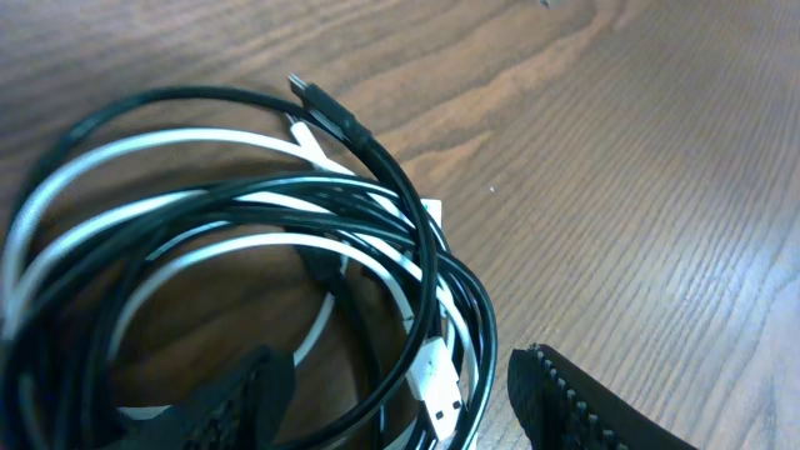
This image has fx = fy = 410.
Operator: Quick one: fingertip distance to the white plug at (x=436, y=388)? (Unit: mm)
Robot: 22
